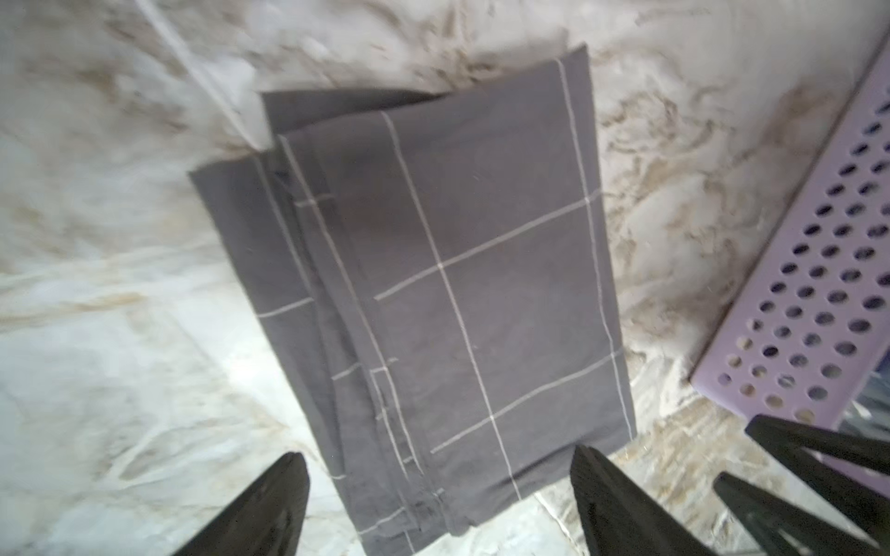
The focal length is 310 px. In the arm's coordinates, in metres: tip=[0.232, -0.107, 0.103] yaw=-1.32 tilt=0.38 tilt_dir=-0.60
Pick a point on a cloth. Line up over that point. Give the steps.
Cloth: pixel (412, 232)
Where the gripper would land: (397, 346)
Offset right in the image ≈ 0.010 m
Offset up in the image ≈ 0.059 m
Image right, in the arm's axes = (cos(yaw), sin(yaw)) = (cos(-1.32), sin(-1.32)) = (0.248, -0.969)
Image up, in the arm's axes = (-sin(yaw), cos(yaw)) = (0.969, 0.248)
Move = offset right × image right + offset up × image up = 0.010 × (0.248, -0.969) + 0.059 × (0.969, 0.248) = (0.060, 0.005) m
New position = tip + move = (0.232, -0.107) + (0.060, 0.005) = (0.292, -0.102) m
Length of the move = √(0.060² + 0.005²) = 0.060 m
Lined up before the move (within 0.02 m)? 0.060 ≥ 0.02, so no
